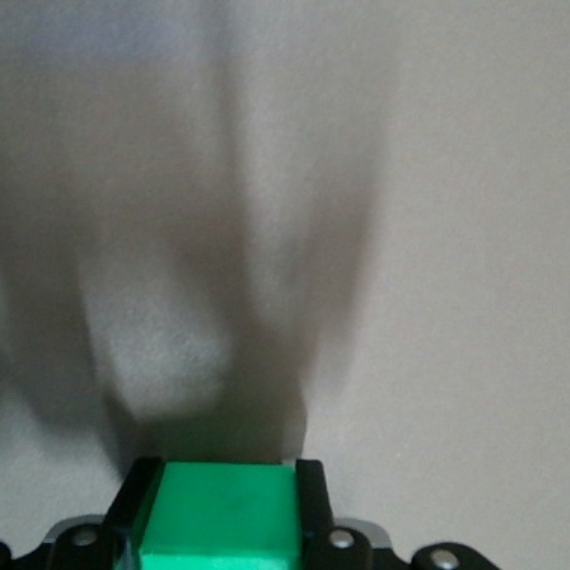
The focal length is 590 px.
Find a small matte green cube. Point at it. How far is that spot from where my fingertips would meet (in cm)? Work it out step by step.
Where the fingertips would meet: pixel (227, 518), depth ≈ 16.4 cm
Small matte green cube: pixel (221, 543), depth ≈ 11.9 cm
Forward = object depth - fingertip depth = 11.9 - 16.4 = -4.5 cm
Right of the fingertips ≈ 0.2 cm
Down from the fingertips ≈ -1.2 cm
Distance = √(forward² + right² + down²) = √((-4.5)² + 0.2² + (-1.2)²) = 4.7 cm
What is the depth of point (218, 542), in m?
0.12
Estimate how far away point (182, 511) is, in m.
0.13
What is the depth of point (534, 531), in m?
0.20
